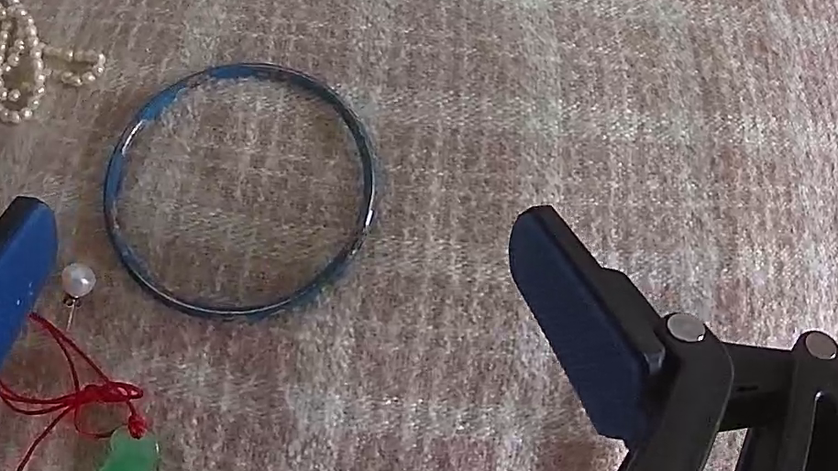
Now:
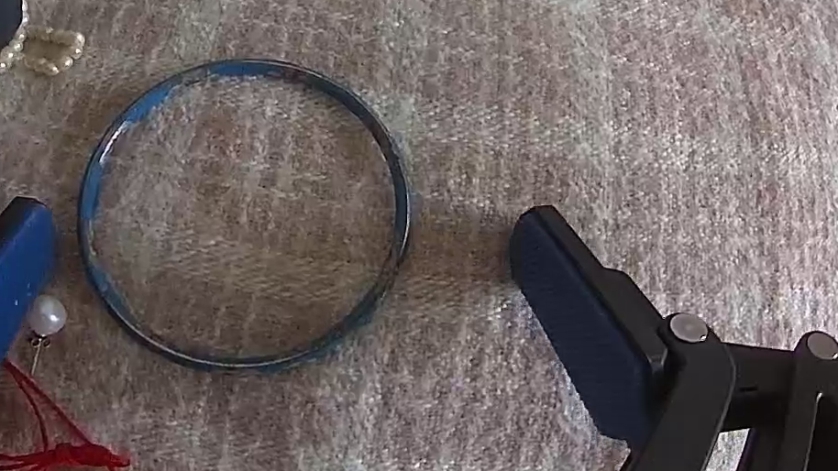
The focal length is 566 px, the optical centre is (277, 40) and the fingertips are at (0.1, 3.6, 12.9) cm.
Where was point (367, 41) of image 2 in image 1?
[339, 44]
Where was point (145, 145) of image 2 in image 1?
[157, 138]
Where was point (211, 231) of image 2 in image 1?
[211, 204]
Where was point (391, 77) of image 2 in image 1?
[361, 72]
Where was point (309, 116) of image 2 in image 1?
[292, 108]
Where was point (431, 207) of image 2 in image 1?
[395, 178]
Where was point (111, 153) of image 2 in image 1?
[131, 146]
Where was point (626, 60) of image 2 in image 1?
[575, 45]
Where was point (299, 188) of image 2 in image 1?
[284, 167]
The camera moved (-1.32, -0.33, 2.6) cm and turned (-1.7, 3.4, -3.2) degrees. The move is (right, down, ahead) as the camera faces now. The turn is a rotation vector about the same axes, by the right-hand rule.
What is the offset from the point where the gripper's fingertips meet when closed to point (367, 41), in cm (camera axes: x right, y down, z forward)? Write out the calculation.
Match in image 1: (339, 44)
Lens distortion: small
Without the rotation = (339, 44) rotated by (1.7, -3.4, 3.2) degrees = (305, 30)
Shift in x = 305 − 367 = -62 px
Pixels from centre = 305 − 277 = 28 px
Depth = (focal length × move right − pixels from centre × move ahead) ÷ shift = (566 × (-1.32) − 28 × 2.6) ÷ (-62) = (-747.12 − 72.8) ÷ (-62) = -819.92 ÷ (-62) = 13.2 cm
Right of the camera = (x − centre x) × depth ÷ focal length = (367 − 277) × 13.2 ÷ 566 = 2.1 cm
Down from the camera = (y − centre y) × depth ÷ focal length = (41 − 40) × 13.2 ÷ 566 = 0.0 cm
Offset = (right, down, depth) − fingertips = (2.1, 0.0, 13.2) − (0.1, 3.6, 12.9) = (2.0, -3.6, 0.3) cm
Would closing now pinch that exact spot? no
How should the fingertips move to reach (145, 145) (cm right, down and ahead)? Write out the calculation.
Match in image 1: (157, 138)
Lens distortion: small
Without the rotation = (157, 138) rotated by (1.7, -3.4, 3.2) degrees = (117, 114)
Shift in y = 114 − 145 = -31 px
Pixels from centre = 114 − 40 = 74 px
Depth = (focal length × move down − pixels from centre × move ahead) ÷ shift = (566 × (-0.33) − 74 × 2.6) ÷ (-31) = (-186.78 − 192.4) ÷ (-31) = -379.18 ÷ (-31) = 12.2 cm
Right of the camera = (x − centre x) × depth ÷ focal length = (145 − 277) × 12.2 ÷ 566 = -2.8 cm
Down from the camera = (y − centre y) × depth ÷ focal length = (145 − 40) × 12.2 ÷ 566 = 2.3 cm
Offset = (right, down, depth) − fingertips = (-2.8, 2.3, 12.2) − (0.1, 3.6, 12.9) = (-2.9, -1.3, -0.7) cm
Would closing now pinch that exact spot? maybe
